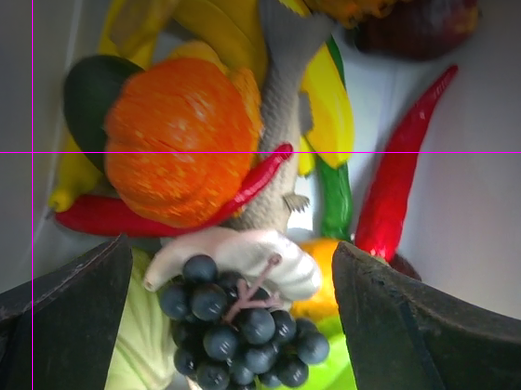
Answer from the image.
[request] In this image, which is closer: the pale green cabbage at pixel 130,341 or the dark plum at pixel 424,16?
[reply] the pale green cabbage
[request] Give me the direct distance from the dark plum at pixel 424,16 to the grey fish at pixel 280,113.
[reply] approx. 11.3 cm
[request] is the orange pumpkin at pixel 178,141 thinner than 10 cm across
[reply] yes
